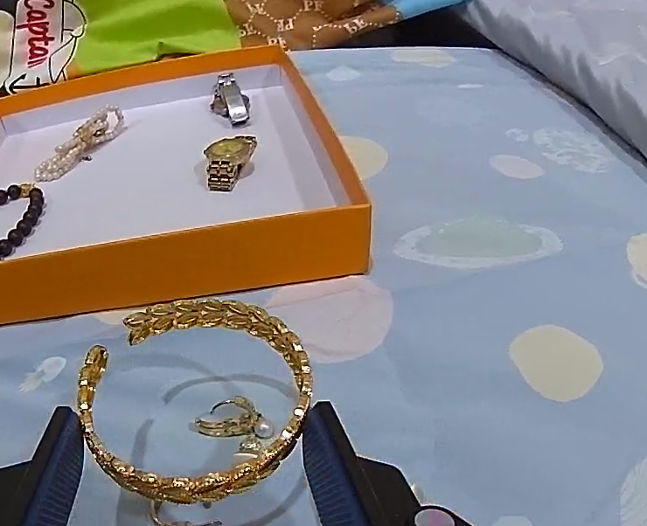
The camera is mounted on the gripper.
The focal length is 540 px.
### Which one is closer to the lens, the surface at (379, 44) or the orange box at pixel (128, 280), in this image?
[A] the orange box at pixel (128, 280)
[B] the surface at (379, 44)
[A] the orange box at pixel (128, 280)

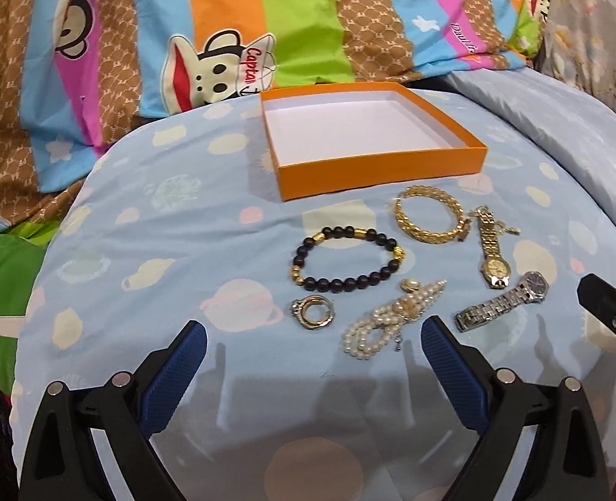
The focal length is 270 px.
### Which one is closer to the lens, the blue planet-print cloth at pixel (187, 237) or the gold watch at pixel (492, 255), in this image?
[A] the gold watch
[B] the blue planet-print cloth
[A] the gold watch

